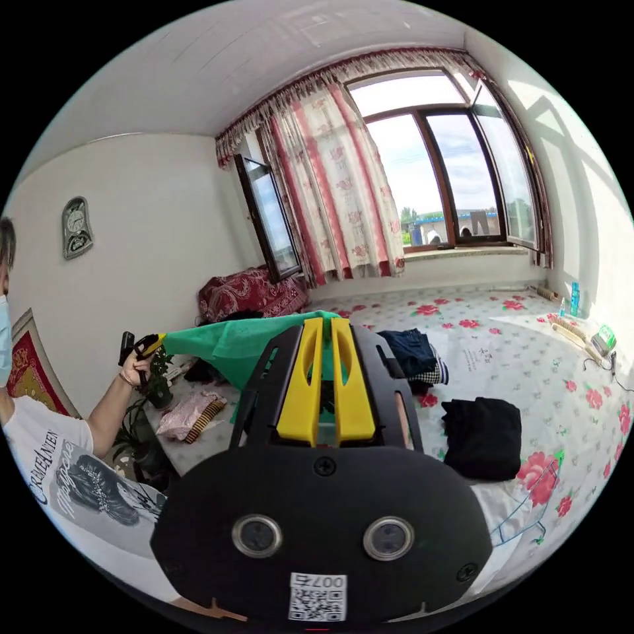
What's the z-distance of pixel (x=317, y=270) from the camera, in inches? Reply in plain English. From where the picture was taken, pixel (x=317, y=270) is about 77.3 in away.
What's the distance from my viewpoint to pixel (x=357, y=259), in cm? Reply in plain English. Pixel (x=357, y=259) appears at a camera distance of 178.2 cm.
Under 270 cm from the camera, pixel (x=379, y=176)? yes
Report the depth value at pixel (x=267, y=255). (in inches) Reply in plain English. The estimated depth of pixel (x=267, y=255) from the camera is 69.9 in.
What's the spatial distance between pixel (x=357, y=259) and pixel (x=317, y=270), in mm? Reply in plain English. The real-world distance between pixel (x=357, y=259) and pixel (x=317, y=270) is approximately 448 mm.
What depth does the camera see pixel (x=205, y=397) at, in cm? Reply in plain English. Pixel (x=205, y=397) sits 94.8 cm from the camera.
